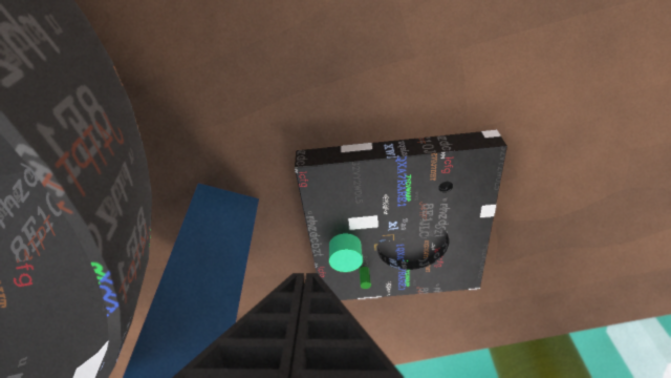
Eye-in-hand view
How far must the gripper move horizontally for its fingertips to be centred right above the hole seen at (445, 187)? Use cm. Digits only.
6

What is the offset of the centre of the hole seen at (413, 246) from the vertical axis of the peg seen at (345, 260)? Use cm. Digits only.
4

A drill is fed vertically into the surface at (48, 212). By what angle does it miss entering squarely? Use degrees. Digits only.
42

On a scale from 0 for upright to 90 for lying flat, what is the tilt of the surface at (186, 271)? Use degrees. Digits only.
0

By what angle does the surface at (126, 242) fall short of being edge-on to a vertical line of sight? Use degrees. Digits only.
1

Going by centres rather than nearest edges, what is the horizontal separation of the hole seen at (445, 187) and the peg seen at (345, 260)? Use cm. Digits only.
6

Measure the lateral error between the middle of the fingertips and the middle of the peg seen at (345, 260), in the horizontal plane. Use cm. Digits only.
6

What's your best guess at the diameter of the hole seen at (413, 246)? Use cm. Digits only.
4

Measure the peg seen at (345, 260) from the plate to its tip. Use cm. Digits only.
1

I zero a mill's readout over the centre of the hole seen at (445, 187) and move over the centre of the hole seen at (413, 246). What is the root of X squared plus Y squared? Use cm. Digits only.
4

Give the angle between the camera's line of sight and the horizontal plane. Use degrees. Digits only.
51

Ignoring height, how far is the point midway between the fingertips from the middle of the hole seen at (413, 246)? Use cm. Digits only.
8

